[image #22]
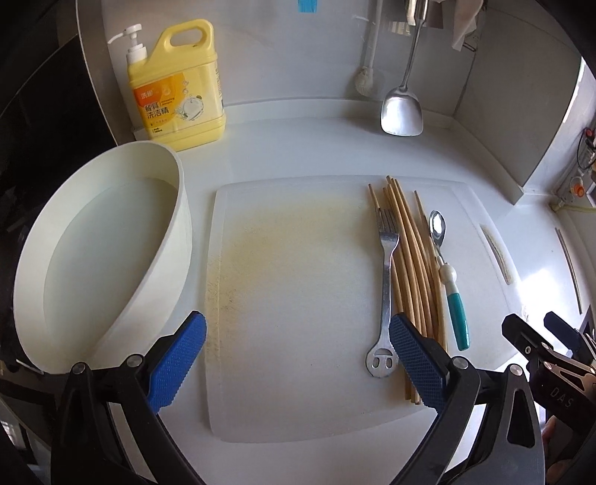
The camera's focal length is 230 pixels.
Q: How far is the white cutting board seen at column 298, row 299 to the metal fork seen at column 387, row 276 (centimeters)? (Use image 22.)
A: 8.5
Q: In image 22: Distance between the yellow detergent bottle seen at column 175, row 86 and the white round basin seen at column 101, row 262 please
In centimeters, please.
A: 25.2
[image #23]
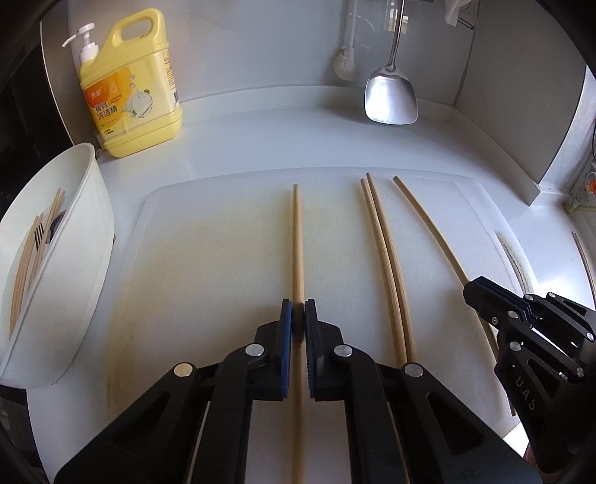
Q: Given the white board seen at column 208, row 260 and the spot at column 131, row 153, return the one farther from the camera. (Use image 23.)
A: spot at column 131, row 153
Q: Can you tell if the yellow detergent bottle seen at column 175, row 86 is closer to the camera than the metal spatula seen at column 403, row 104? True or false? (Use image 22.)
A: true
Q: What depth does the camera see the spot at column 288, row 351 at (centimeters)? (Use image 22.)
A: 16.8
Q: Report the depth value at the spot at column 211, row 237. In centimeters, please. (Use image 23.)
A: 16.0
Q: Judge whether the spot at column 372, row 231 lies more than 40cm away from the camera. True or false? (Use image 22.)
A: false
